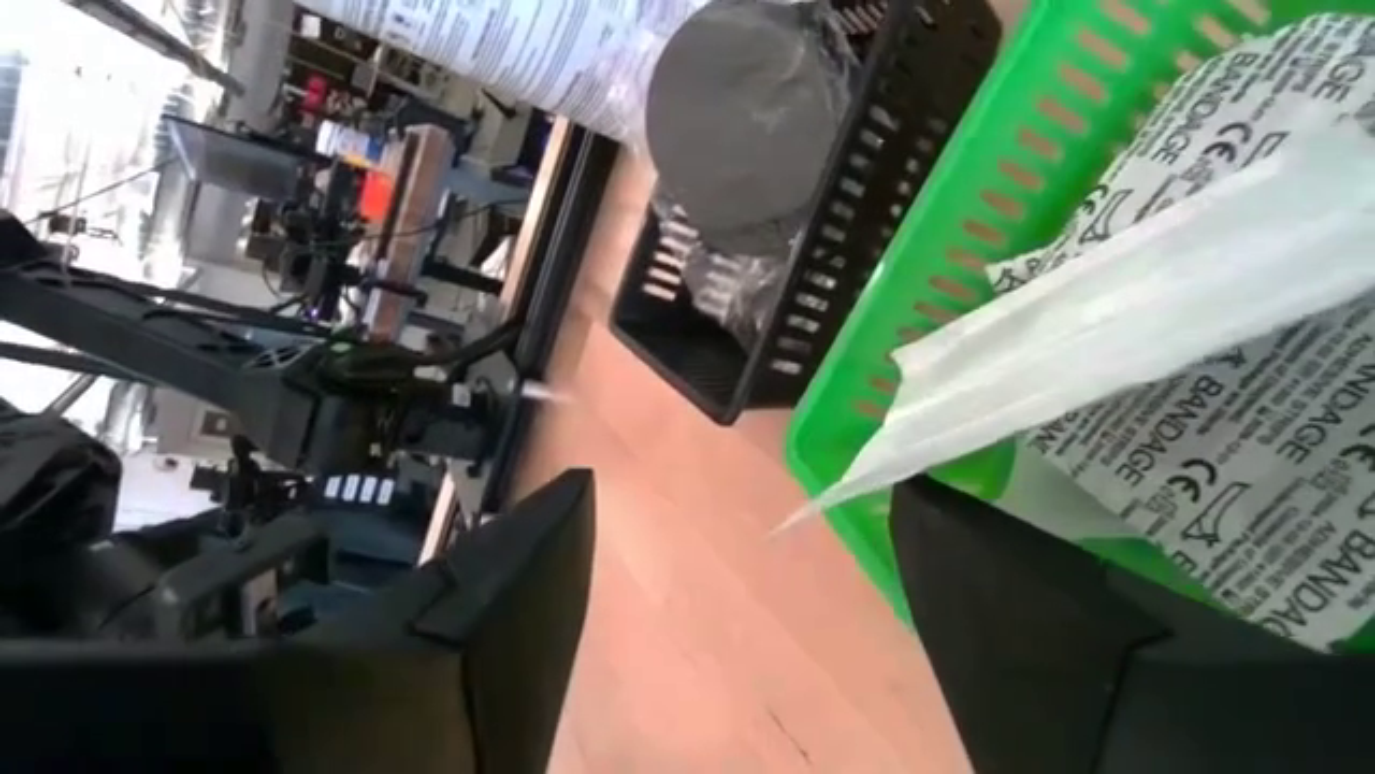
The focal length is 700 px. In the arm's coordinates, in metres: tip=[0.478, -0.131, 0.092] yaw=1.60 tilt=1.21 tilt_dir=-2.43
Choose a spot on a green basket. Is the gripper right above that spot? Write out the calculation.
Green basket: at (1096, 56)
Going straight down, the gripper lands at: (1123, 570)
Offset right in the image ≈ 0.043 m, ignoring height (the point only appears left of the landing spot because of the viewpoint)
Offset up in the image ≈ 0.097 m
Image right, in the arm's axes = (cos(yaw), sin(yaw)) = (cos(1.60), sin(1.60)) = (-0.029, 1.000)
Image up, in the arm's axes = (-sin(yaw), cos(yaw)) = (-1.000, -0.029)
Move = offset right * image right + offset up * image up = 0.043 * (-0.029, 1.000) + 0.097 * (-1.000, -0.029) = (-0.098, 0.040) m
New position = tip + move = (0.478, -0.131) + (-0.098, 0.040) = (0.380, -0.091) m
Length of the move = sqrt((-0.098)^2 + 0.040^2) = 0.106 m
Lined up (within 0.02 m)? 0.106 >= 0.02, so no
